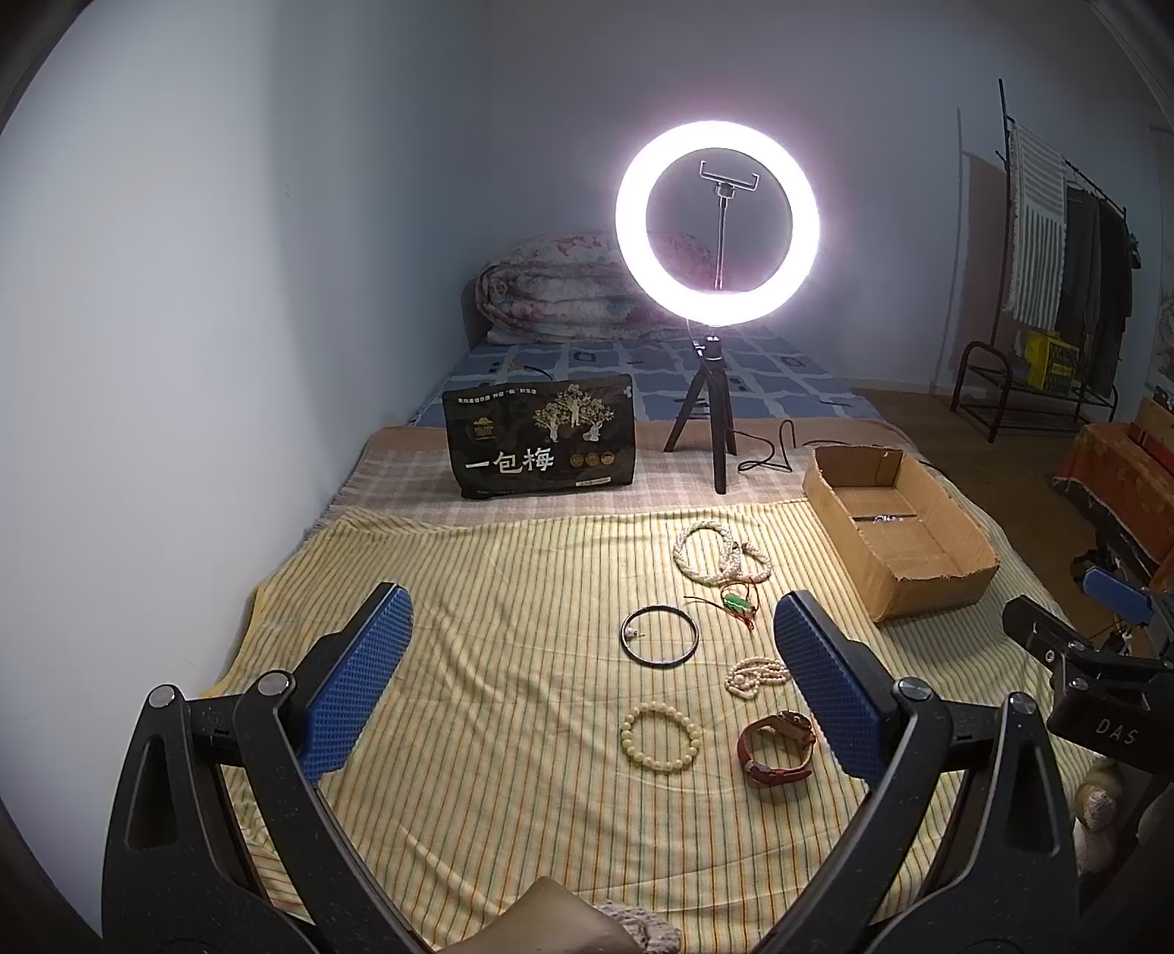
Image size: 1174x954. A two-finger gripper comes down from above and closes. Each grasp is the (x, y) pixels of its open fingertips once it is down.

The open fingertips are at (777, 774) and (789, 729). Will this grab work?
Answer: No

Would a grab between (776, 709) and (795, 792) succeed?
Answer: Yes

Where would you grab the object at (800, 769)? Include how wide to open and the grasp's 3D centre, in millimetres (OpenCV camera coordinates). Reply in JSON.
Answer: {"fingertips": [[733, 723], [821, 779]], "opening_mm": 86, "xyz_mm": [140, 214, 263]}

